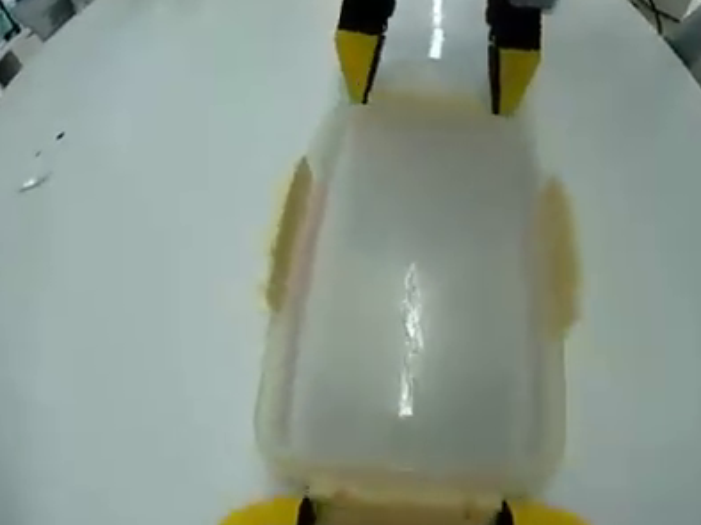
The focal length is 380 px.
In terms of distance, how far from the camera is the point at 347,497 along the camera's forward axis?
0.111 metres

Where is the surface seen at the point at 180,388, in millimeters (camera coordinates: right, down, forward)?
(-74, 50, 143)

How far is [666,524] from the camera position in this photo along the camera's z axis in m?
0.084

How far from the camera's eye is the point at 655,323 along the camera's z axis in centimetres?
12.6

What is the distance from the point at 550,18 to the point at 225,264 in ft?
1.096

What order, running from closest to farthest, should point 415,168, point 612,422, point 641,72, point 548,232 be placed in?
point 612,422 → point 548,232 → point 415,168 → point 641,72

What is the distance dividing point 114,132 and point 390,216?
236 millimetres

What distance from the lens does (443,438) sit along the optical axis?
0.120 metres

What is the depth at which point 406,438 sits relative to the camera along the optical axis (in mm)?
122

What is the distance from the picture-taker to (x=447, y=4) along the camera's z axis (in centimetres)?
26.9

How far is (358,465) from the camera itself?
119 mm

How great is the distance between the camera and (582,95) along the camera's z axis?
198 millimetres

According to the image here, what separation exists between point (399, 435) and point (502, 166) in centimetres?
13.4

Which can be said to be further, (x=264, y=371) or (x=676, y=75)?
(x=676, y=75)

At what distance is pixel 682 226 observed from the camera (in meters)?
0.146

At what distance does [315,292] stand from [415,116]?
0.112 meters

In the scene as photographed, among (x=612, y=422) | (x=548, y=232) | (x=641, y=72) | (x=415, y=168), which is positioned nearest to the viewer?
(x=612, y=422)

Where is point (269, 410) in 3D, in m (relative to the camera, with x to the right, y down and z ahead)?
(-0.032, 0.055, 0.134)

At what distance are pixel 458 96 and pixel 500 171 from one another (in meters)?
0.062

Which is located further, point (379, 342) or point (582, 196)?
point (582, 196)

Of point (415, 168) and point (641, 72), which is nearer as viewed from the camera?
point (415, 168)

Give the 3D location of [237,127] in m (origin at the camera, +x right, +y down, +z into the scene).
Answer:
(-0.069, -0.083, 0.211)

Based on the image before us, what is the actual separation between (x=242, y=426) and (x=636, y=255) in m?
0.191
